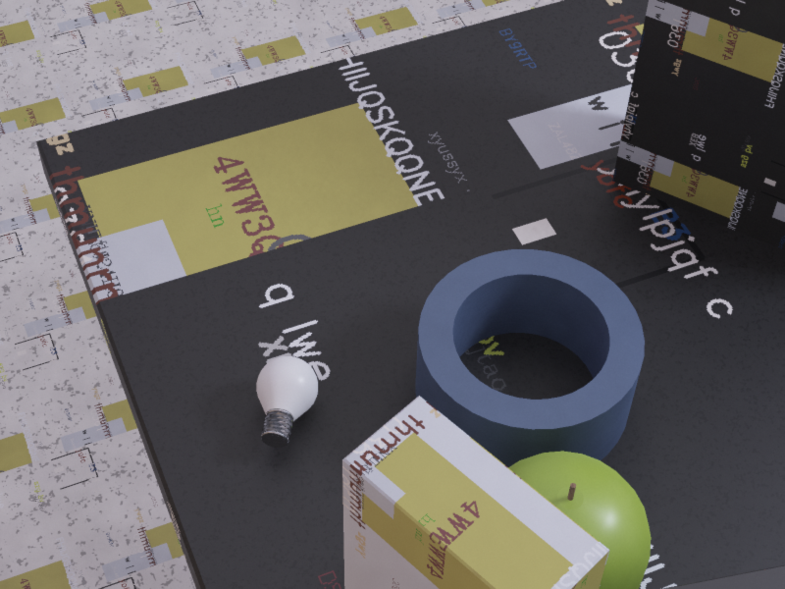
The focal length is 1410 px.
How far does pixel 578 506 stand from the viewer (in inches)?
23.36

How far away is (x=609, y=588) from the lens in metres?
0.592

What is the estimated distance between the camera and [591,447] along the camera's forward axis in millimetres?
673

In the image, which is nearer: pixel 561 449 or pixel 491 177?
pixel 561 449

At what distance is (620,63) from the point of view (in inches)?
34.47

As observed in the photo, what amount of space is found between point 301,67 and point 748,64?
117.5 centimetres

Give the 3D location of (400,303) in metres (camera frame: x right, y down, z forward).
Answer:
(0.004, 0.005, 0.752)

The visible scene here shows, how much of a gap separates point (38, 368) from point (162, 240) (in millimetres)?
792

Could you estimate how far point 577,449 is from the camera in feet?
2.188

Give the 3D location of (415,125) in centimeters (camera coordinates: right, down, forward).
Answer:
(1.4, -10.1, 83.8)

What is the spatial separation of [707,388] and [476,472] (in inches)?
10.83

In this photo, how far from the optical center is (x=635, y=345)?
67.7 centimetres

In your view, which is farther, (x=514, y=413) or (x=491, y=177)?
(x=491, y=177)

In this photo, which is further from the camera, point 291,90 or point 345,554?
point 291,90

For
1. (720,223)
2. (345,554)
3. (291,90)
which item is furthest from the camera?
(291,90)

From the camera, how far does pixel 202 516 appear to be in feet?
2.194

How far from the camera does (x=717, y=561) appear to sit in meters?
0.659

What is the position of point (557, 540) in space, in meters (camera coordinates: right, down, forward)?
(0.055, 0.081, 0.465)

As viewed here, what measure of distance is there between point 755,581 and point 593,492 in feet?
0.247

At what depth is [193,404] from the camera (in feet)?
2.326

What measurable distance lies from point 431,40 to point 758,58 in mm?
248

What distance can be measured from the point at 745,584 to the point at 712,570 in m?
0.089

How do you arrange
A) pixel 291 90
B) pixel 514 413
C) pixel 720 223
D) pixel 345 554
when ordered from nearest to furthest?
pixel 345 554 → pixel 514 413 → pixel 720 223 → pixel 291 90
